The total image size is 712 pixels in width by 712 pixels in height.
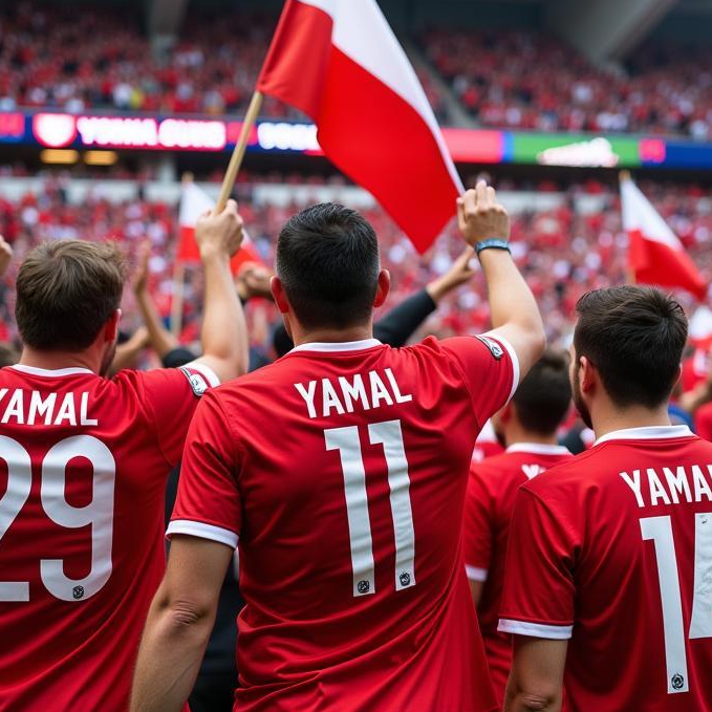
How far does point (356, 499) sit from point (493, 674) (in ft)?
4.54

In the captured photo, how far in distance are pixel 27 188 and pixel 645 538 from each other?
23.7 metres

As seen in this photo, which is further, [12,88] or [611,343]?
[12,88]

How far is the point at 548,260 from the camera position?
23351mm

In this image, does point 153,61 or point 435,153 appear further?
point 153,61

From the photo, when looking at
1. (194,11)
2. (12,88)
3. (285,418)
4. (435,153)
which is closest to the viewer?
(285,418)

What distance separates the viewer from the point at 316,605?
2193 mm

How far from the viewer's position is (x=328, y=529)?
218 centimetres

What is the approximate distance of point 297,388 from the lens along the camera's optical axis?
2244 mm

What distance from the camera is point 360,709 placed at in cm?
211

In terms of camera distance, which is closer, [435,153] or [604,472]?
[604,472]

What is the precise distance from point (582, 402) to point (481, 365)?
0.28 metres

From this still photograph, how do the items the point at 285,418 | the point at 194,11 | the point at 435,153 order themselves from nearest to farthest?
the point at 285,418 → the point at 435,153 → the point at 194,11

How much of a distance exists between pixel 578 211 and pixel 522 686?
25486mm

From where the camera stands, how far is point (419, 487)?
2.28 metres

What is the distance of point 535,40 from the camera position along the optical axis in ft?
115

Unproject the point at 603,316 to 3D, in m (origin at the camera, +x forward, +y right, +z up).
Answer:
(2.41, 0.55, 0.09)

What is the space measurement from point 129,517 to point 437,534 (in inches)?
27.9

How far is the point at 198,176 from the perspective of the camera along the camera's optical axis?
29.6m

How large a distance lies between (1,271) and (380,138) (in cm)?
125

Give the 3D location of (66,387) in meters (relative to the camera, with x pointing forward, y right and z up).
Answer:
(2.46, -0.65, -0.07)

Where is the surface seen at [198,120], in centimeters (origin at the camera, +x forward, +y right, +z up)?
(2680, -382, 572)

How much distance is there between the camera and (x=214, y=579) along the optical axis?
7.00ft
